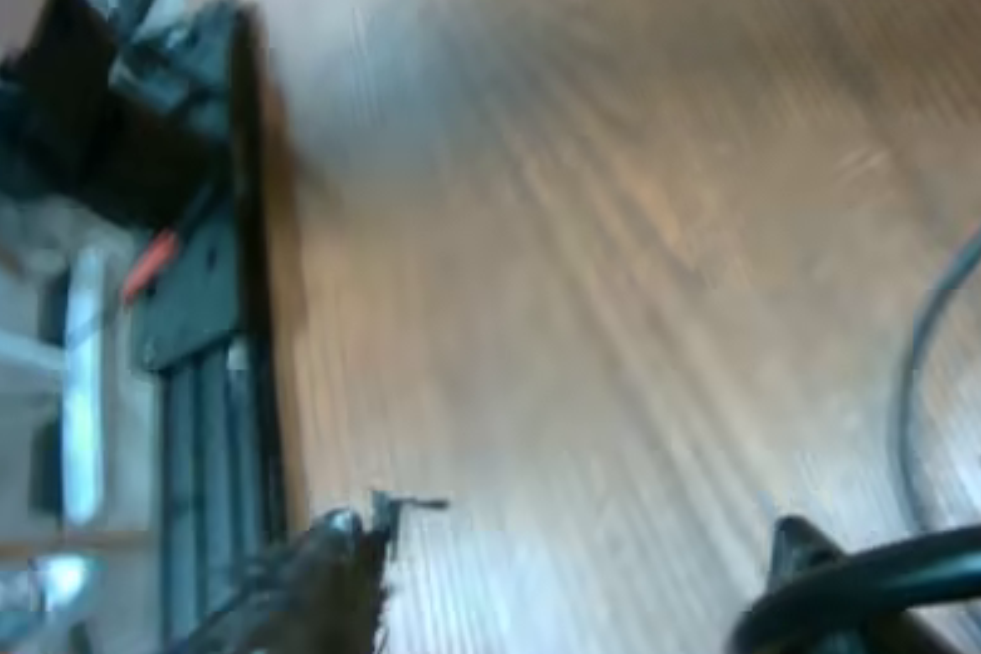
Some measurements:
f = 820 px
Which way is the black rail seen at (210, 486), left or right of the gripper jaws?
left
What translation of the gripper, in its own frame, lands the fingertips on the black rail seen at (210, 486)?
165 millimeters to the left; 168 millimeters down; 209 millimeters forward
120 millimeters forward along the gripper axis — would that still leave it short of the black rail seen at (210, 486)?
yep
